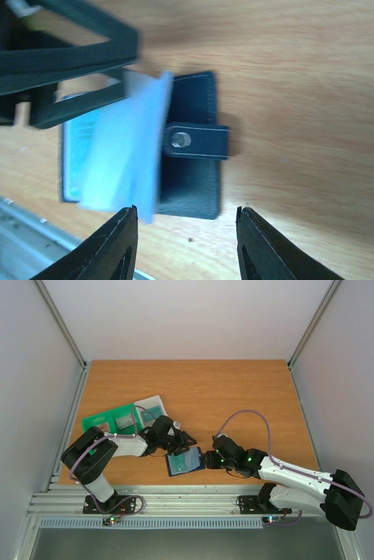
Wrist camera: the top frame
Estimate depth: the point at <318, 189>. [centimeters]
~13.4 centimeters
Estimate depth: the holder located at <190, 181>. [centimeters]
~16.6 centimeters
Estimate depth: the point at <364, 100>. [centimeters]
~12.6 centimeters
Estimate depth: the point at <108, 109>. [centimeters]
~18.0 centimeters
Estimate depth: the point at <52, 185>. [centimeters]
~23.7 centimeters
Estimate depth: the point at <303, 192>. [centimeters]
~13.8 centimeters
